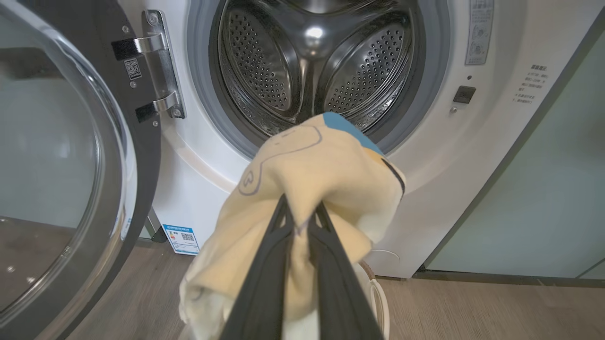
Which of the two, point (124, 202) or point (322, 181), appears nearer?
point (322, 181)

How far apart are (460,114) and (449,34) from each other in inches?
4.38

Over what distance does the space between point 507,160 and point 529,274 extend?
1.373ft

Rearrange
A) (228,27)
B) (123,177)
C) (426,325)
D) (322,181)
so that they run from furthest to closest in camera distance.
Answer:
(426,325) → (228,27) → (123,177) → (322,181)

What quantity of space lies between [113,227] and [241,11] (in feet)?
1.028

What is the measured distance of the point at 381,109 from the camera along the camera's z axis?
367 mm

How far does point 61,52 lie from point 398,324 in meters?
0.693

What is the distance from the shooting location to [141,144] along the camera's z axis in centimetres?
28.9

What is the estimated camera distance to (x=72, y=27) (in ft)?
0.595

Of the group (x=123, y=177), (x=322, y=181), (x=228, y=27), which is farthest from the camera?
(x=228, y=27)

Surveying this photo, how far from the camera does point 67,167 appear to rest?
0.241 metres

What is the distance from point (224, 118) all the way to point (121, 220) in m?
0.191

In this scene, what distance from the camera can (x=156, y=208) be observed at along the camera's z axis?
18.80 inches

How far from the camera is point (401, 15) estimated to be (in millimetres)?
285

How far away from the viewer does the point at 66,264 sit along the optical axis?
0.225 m

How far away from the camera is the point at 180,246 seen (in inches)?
22.28

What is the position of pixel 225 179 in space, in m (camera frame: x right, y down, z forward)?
(-0.136, 0.025, 0.421)

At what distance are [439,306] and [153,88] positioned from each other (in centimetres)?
73.6

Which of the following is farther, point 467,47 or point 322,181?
point 467,47

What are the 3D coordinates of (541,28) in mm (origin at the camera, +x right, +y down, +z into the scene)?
(261, -149, 224)

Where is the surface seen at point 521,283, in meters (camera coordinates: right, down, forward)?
(0.621, 0.326, 0.603)

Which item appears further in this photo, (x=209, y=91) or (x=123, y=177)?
(x=209, y=91)

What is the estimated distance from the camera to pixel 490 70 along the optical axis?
272mm
